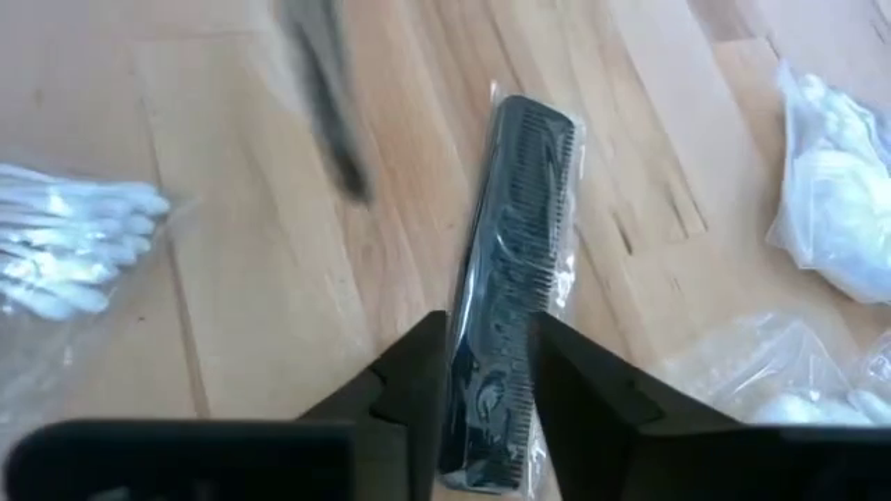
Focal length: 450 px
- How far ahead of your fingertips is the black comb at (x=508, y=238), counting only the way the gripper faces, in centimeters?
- Roughly 4.1 centimeters.
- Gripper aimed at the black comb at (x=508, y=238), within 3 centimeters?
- Yes.
